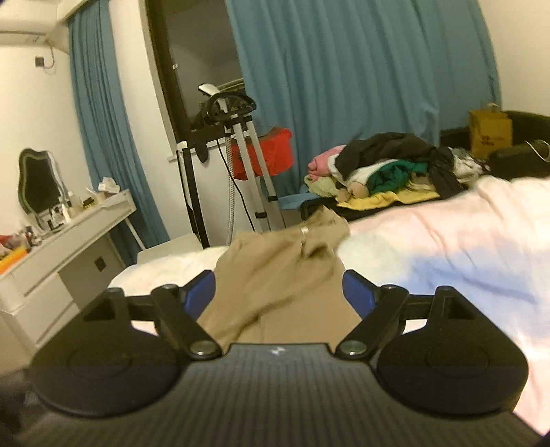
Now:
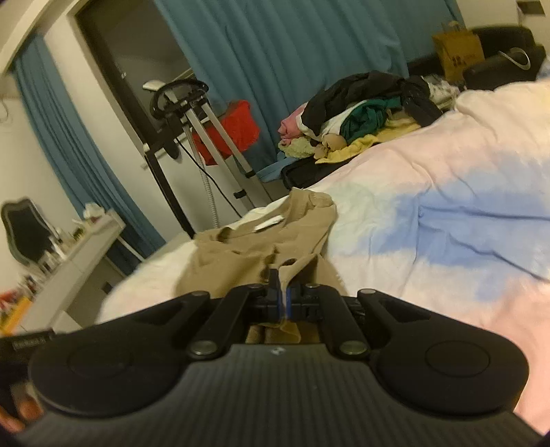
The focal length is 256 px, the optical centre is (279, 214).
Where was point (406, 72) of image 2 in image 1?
[437, 140]
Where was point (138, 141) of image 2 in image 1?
[170, 132]
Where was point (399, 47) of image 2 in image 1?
[437, 116]
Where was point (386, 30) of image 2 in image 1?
[429, 96]
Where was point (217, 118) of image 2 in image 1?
[257, 138]
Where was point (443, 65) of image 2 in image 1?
[472, 141]
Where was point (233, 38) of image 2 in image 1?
[290, 66]
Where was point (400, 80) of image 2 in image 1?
[431, 149]
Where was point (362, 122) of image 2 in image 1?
[388, 179]
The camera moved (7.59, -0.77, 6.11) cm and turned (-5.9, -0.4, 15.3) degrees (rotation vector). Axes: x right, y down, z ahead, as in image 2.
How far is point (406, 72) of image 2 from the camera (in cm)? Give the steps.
In image 1: (437, 140)
Lens distortion: too large to triangulate
Estimated depth ≈ 117.2 cm
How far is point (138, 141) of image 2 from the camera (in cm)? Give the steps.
In image 1: (170, 132)
Lens distortion: too large to triangulate
Estimated depth ≈ 157.1 cm
